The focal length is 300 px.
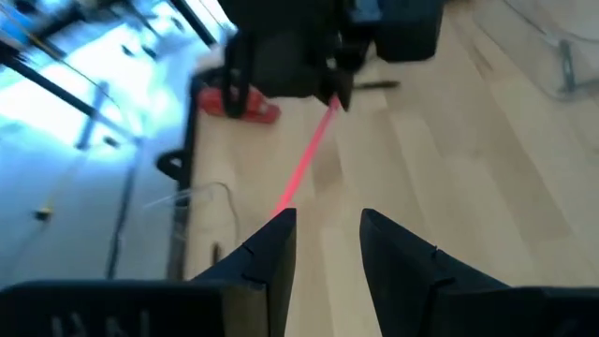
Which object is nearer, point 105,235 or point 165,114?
point 105,235

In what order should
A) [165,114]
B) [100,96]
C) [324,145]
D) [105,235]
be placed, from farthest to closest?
[100,96] → [165,114] → [105,235] → [324,145]

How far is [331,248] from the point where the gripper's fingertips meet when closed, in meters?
0.325

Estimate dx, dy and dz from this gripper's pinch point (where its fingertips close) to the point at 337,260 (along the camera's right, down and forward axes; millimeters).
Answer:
(38, 101, 301)

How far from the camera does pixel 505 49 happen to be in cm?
45.6

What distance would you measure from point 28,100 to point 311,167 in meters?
4.113

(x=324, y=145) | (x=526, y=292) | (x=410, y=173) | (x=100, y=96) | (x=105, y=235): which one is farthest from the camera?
(x=100, y=96)

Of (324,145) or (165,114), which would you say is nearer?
(324,145)

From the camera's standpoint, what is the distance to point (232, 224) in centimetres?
50.4

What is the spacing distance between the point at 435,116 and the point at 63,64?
12.622 ft

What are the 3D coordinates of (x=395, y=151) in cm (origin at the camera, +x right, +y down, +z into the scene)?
(13.9, -3.1, 45.1)

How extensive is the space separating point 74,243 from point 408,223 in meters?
2.378

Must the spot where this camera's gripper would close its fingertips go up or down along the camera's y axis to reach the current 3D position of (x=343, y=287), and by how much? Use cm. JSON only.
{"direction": "down", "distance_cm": 13.1}

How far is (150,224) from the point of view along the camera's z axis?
1.852 ft

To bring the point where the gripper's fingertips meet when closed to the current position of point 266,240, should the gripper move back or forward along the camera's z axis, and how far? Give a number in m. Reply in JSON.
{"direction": "back", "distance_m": 0.032}

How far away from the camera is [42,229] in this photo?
225.0 cm

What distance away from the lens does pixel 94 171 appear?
2340mm

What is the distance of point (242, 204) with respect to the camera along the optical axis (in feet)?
1.690

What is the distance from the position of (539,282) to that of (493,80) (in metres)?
0.282

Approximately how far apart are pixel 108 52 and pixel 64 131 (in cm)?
103.6

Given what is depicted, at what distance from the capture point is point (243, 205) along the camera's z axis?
0.514m

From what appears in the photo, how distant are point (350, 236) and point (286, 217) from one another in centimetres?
34.1

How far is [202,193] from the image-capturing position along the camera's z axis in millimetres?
563

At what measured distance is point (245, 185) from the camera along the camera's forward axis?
20.95 inches

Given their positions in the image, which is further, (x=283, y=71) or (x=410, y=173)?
(x=410, y=173)

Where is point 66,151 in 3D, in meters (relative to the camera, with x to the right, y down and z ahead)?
(-2.080, -0.182, 2.653)

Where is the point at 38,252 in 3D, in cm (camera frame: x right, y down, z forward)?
(-187.9, 57.5, 214.0)
